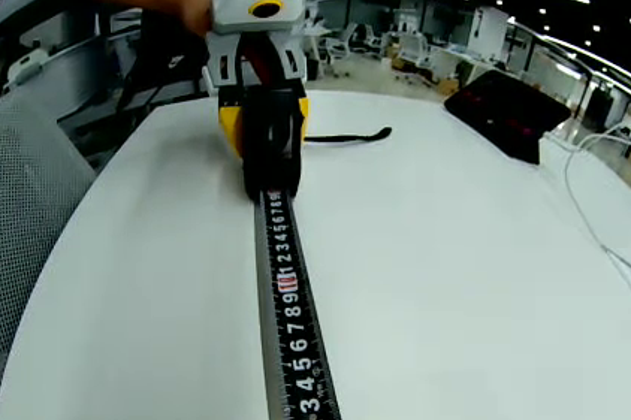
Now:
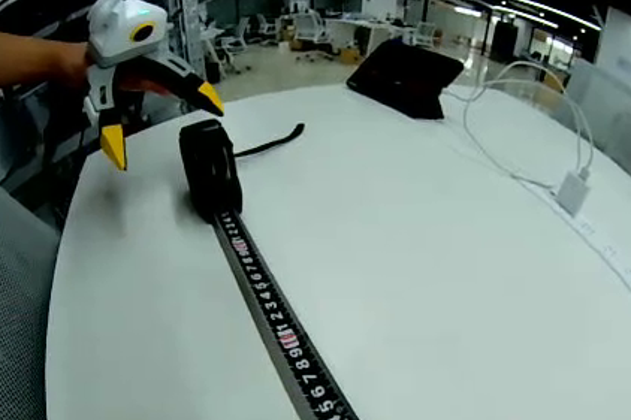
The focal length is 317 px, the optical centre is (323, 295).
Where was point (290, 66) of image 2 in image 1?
[389, 82]
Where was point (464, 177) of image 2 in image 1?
[552, 231]
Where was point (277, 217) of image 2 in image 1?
[335, 215]
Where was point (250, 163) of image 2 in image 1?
[321, 151]
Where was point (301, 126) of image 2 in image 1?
[388, 130]
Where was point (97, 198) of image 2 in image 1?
[148, 146]
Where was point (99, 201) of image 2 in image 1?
[148, 149]
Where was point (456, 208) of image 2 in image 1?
[540, 264]
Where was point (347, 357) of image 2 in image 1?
[369, 416]
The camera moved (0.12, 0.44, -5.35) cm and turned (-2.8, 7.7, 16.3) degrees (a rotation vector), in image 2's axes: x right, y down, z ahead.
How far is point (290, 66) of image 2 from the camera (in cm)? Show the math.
Same point in image 1: (389, 82)
Lens distortion: too large to triangulate
Estimated depth ≈ 315.7 cm
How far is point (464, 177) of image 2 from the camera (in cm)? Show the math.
Same point in image 1: (552, 231)
Lens distortion: too large to triangulate
Estimated depth ≈ 34.7 cm
